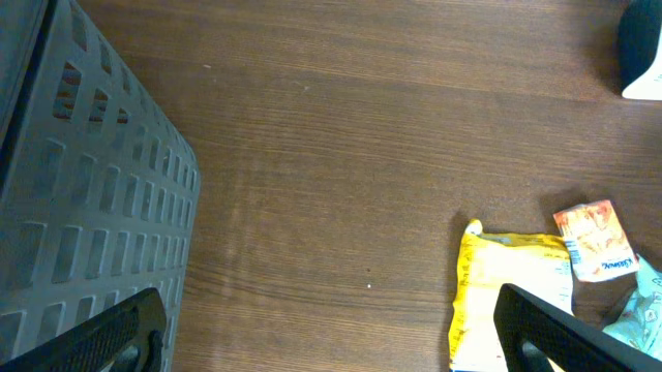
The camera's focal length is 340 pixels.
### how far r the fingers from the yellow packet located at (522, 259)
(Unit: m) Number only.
0.320

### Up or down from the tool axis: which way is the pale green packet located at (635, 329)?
down

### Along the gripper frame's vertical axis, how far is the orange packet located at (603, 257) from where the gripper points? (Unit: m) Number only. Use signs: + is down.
0.143

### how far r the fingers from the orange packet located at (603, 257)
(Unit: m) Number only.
0.373

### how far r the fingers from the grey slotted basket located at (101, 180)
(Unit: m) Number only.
0.166

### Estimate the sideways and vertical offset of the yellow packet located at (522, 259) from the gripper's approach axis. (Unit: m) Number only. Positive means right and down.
0.197, 0.147

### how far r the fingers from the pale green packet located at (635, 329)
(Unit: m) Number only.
0.392

